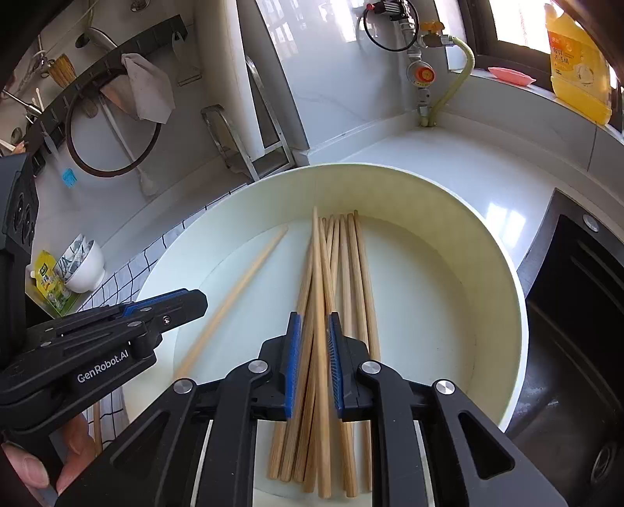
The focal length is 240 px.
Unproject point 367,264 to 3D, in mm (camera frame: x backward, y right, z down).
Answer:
(-194, 44, -2)

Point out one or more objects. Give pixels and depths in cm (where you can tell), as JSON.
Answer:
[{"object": "black sink", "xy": [577, 312]}, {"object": "chopstick", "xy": [318, 273], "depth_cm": 19.5}]

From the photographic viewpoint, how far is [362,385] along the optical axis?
0.238 ft

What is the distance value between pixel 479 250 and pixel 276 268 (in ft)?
0.575

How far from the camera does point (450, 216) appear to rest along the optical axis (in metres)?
0.156

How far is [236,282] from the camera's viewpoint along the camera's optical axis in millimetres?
230

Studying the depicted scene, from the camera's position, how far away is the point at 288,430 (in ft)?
0.411

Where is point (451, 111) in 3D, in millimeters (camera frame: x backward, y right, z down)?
(-355, 282, -318)

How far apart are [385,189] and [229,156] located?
451mm

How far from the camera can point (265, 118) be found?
31.8 cm

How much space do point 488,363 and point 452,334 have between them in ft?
0.128

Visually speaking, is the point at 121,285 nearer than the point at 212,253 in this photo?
No

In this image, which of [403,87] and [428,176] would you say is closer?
[428,176]

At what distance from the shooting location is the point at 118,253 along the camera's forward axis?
0.450 m

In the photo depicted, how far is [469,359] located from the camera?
0.413 ft

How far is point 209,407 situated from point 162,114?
47.8cm

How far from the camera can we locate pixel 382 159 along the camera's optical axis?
14.07 inches

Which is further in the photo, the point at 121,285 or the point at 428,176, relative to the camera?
the point at 121,285
